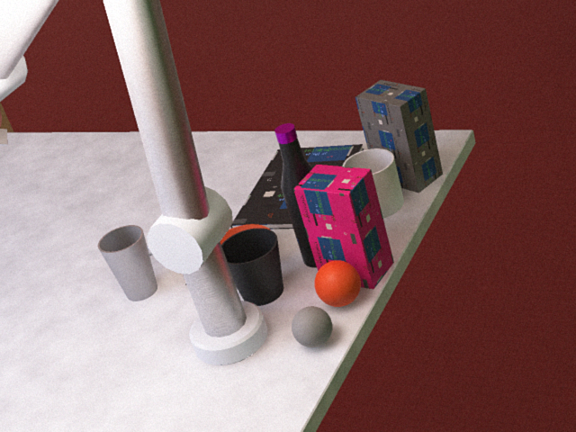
(1) How far into the scene is the cup seen at (259, 273), counting from the camera, in meters? Digits only.
Solution: 1.46
(2) What depth does the camera see the box seen at (345, 220) at, in meters? Digits only.
Solution: 1.41
(3) Say how far the ball seen at (311, 327) is from the cup seen at (259, 273). Use meters. Digits only.
Solution: 0.15
(4) Who is nearer to the camera, the spot at (276, 167) or the ball seen at (311, 327)?
Solution: ball seen at (311, 327)
(5) distance from camera to the spot at (350, 291), in meters? Digits only.
Solution: 1.41
(6) When you look at this picture and think about how far things are from the camera, which would you say is nearer, the spot at (304, 328) or the spot at (561, 122)?
Solution: spot at (304, 328)
(7) how far away is the spot at (305, 240) from the camera in this shot
Use meters. Digits only.
Solution: 1.52
(8) Out of the spot at (319, 267) and the spot at (45, 174), which is closer in?
Solution: spot at (319, 267)
